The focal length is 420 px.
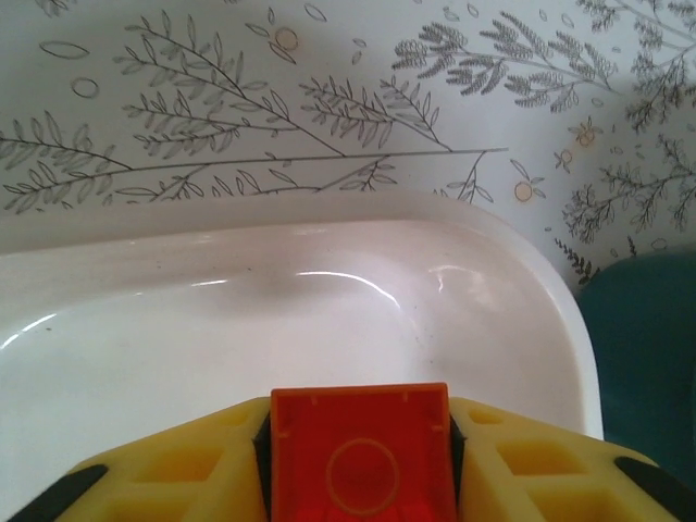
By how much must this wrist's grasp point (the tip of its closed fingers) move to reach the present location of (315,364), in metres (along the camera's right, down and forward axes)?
(-0.014, -0.001, 0.045)

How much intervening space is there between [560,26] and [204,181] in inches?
6.30

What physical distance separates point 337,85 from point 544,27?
9.7 centimetres

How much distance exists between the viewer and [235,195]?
134 millimetres

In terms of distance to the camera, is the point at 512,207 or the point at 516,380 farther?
the point at 512,207

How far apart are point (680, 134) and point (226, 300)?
0.728ft

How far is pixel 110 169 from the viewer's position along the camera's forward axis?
0.123 meters

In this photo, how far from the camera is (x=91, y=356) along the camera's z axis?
0.116 m

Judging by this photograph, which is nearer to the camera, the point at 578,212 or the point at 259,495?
the point at 259,495

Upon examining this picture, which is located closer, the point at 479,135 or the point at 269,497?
the point at 269,497

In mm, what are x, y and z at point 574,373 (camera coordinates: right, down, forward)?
(52, 26, 98)

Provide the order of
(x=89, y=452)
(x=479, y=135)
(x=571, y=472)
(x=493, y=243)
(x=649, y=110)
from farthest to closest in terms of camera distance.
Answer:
(x=649, y=110) > (x=479, y=135) > (x=89, y=452) > (x=493, y=243) > (x=571, y=472)

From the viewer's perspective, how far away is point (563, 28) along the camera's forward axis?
0.584 feet

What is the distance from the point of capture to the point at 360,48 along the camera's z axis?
0.148m

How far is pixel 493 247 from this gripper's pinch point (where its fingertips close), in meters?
0.048

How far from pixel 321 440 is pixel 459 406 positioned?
0.090ft

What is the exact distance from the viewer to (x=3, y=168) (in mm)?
114

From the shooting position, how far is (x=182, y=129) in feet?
0.423

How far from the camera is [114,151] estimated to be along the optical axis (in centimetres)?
12.3

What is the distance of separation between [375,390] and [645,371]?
0.105 m

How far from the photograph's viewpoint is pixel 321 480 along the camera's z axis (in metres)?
0.078

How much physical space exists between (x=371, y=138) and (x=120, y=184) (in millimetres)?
82

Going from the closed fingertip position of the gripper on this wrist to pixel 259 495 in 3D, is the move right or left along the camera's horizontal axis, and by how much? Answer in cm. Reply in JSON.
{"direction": "left", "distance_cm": 1.8}

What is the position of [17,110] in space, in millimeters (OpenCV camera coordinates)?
(-92, -42, 115)

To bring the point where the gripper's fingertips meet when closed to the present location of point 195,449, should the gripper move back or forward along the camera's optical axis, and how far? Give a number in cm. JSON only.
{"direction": "back", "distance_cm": 2.3}

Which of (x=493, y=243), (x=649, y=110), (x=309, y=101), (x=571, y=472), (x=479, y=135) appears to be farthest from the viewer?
(x=649, y=110)

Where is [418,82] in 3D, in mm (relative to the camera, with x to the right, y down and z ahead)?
(24, -66, 155)
